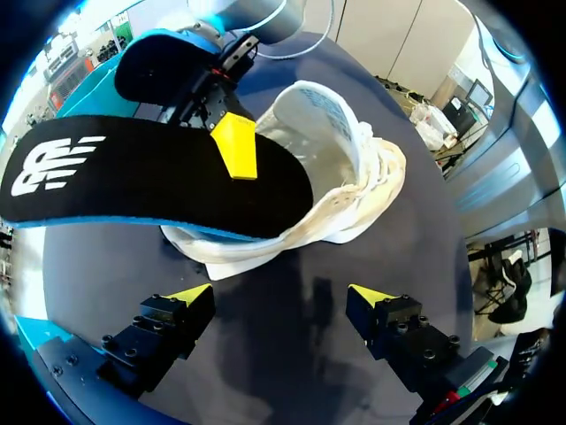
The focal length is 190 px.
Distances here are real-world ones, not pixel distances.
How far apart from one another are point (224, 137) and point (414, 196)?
29.0 centimetres

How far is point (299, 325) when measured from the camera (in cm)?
17.9

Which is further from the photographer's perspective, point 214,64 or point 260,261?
point 260,261

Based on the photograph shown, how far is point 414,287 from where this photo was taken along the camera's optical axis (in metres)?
0.198

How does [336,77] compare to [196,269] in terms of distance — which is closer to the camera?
[196,269]

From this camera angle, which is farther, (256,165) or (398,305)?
(256,165)

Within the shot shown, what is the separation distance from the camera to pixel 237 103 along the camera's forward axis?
108 millimetres

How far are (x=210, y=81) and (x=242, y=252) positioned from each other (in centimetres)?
13.1

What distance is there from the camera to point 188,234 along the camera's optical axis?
11.2 centimetres

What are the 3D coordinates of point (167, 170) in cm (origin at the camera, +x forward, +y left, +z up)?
(7.4, 5.4, 2.2)

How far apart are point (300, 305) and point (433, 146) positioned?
200.1cm

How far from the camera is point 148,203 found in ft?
0.212

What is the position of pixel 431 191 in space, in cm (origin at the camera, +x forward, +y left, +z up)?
(25.5, -26.9, 4.5)

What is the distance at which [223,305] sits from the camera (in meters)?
0.182

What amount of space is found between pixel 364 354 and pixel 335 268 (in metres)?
0.122

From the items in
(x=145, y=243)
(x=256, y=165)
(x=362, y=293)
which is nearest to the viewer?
(x=362, y=293)

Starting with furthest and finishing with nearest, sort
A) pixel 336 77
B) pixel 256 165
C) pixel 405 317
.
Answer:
pixel 336 77, pixel 256 165, pixel 405 317

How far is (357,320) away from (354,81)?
50.2 centimetres

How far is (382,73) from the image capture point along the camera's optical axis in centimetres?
156.3

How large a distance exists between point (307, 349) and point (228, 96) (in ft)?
0.808

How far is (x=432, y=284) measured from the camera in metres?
0.199

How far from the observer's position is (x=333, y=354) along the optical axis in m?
0.167

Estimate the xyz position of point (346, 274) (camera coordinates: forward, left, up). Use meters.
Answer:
(0.202, -0.075, -0.068)
